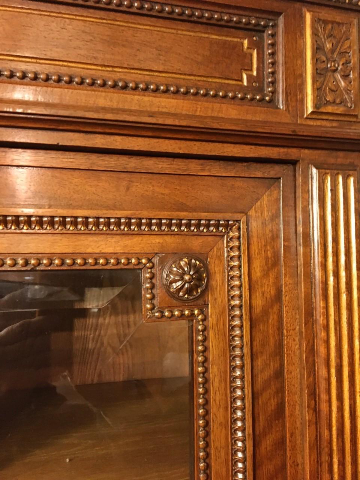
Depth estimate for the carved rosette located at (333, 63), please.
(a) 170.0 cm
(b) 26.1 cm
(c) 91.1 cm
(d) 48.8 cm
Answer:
(d) 48.8 cm
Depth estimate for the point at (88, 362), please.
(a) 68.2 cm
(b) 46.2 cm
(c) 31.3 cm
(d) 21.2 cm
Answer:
(b) 46.2 cm
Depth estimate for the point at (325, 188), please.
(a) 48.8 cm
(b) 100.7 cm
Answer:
(a) 48.8 cm
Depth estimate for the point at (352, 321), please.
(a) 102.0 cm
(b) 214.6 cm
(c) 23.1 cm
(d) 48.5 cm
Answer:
(d) 48.5 cm
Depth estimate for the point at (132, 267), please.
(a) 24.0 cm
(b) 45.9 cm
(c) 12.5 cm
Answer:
(b) 45.9 cm
